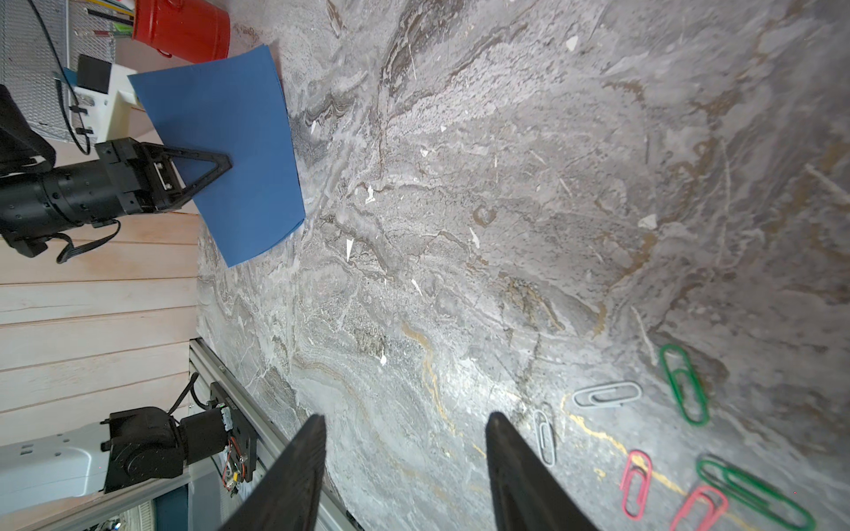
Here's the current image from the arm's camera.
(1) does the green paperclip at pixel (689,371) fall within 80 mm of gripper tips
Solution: Nope
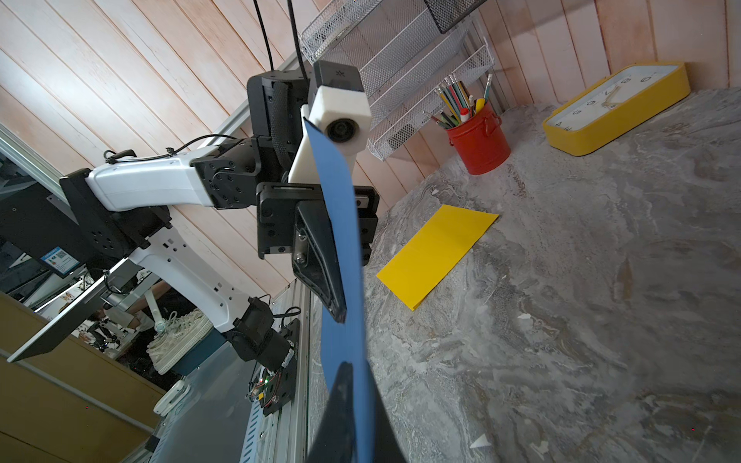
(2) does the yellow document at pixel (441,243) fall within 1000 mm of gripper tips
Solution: Yep
